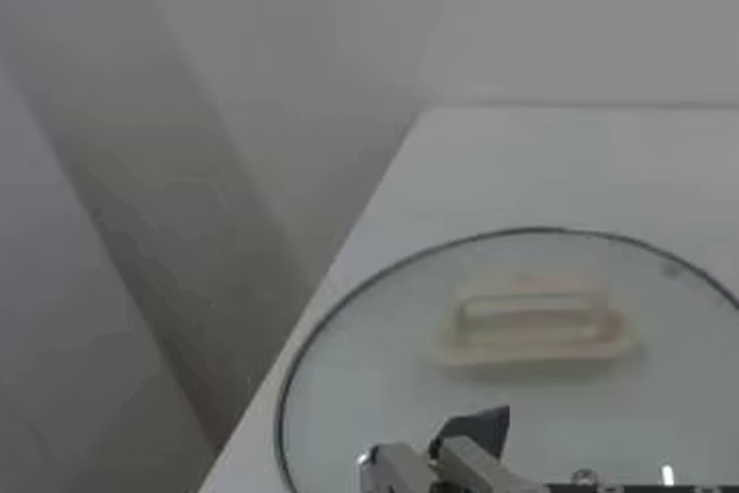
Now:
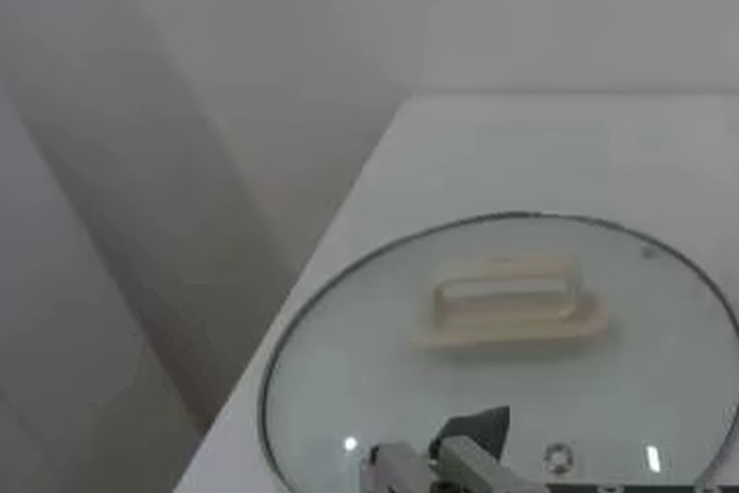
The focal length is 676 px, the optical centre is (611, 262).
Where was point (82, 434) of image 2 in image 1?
[92, 443]
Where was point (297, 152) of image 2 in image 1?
[315, 162]
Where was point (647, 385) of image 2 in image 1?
[673, 409]
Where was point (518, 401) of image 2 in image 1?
[541, 423]
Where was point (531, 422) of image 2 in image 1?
[554, 445]
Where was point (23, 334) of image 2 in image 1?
[37, 341]
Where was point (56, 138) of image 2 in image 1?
[75, 144]
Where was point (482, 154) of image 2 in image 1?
[502, 168]
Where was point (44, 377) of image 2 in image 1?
[55, 385]
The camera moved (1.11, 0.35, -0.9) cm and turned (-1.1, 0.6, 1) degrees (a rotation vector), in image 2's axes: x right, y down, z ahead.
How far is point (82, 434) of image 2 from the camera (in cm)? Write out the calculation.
In image 1: (92, 443)
Lens distortion: too large to triangulate
Depth ≈ 64.2 cm
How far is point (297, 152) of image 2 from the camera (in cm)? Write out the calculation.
In image 1: (315, 162)
Lens distortion: small
Without the rotation = (315, 162) rotated by (1.1, -0.6, -1) degrees = (304, 153)
Parallax in x = 304 − 297 = 7 px, too small to triangulate
Depth ≈ 71.8 cm
